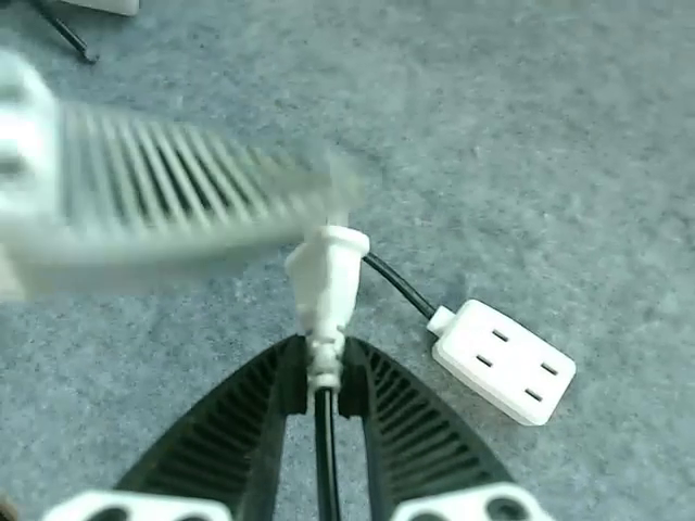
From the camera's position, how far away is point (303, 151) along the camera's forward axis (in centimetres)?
24.1

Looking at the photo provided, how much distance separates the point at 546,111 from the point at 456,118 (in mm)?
45

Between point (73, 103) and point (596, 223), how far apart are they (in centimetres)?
26.5

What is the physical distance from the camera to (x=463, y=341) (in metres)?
0.19

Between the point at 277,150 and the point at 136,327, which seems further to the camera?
the point at 277,150

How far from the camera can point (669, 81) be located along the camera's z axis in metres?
0.25

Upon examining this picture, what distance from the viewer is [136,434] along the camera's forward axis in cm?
20.0

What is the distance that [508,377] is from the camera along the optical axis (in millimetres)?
186

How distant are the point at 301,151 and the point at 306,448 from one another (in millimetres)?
137

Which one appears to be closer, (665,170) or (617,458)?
(617,458)

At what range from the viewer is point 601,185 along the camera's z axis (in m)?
0.23

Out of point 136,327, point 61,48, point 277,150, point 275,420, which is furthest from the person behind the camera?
point 61,48

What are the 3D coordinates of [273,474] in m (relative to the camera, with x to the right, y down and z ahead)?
(-0.017, 0.042, 0.096)

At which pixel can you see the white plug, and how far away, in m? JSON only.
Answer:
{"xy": [325, 278], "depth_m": 0.108}

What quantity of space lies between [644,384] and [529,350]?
5.5 centimetres

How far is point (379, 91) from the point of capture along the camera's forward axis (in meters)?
0.25

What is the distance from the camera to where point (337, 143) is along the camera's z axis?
0.24 m

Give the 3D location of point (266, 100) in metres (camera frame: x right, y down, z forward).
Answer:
(-0.048, -0.082, 0.251)

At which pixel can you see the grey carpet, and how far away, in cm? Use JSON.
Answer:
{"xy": [565, 129], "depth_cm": 24.2}
